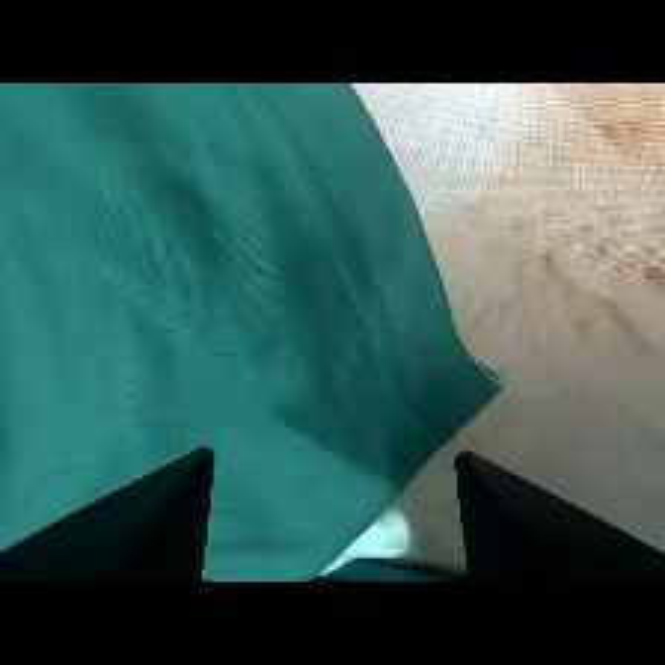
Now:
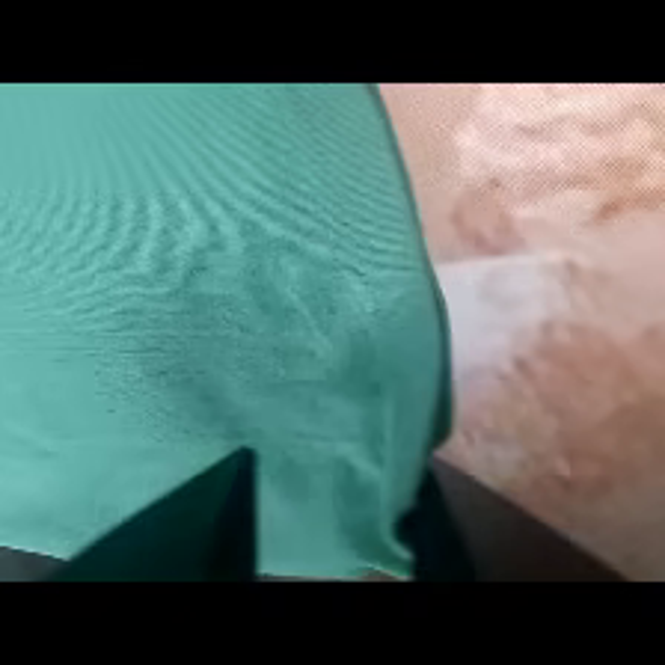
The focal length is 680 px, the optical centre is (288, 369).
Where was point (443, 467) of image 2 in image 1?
on the gripper
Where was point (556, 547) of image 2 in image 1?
on the gripper
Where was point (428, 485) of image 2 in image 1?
on the gripper
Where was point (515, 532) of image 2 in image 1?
on the gripper
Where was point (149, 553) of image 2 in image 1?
on the gripper
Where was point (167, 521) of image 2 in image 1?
on the gripper
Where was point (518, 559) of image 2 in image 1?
on the gripper
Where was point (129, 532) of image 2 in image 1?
on the gripper
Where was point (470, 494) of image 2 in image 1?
on the gripper
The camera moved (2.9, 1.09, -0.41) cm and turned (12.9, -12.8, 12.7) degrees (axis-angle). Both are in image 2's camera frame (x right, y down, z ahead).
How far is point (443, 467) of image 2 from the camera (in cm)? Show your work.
In image 1: it moves with the camera, so can't triangulate
Depth ≈ 15.0 cm
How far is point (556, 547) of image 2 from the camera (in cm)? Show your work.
In image 1: it moves with the camera, so can't triangulate
Depth ≈ 11.0 cm
